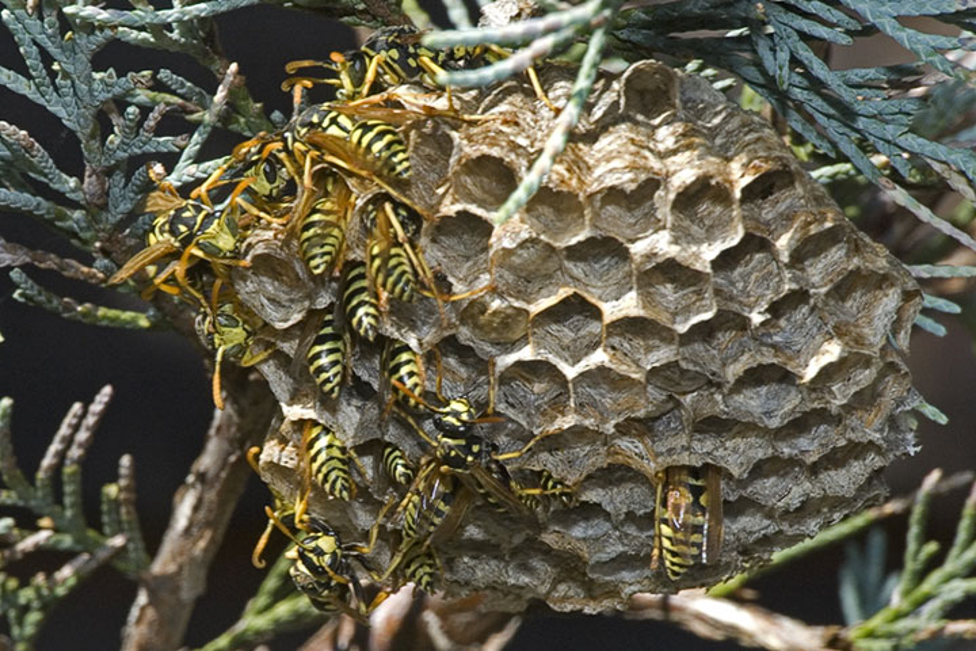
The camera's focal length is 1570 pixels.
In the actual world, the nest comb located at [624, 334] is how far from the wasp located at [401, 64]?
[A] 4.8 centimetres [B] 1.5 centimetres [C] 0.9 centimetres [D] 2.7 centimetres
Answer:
D
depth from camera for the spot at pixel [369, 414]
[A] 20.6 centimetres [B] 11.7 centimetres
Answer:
B
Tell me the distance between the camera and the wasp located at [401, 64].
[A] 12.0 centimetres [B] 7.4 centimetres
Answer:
A
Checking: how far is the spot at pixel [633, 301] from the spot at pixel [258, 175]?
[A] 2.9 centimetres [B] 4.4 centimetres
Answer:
A
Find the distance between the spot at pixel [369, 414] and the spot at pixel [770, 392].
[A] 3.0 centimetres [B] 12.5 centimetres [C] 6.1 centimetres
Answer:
A
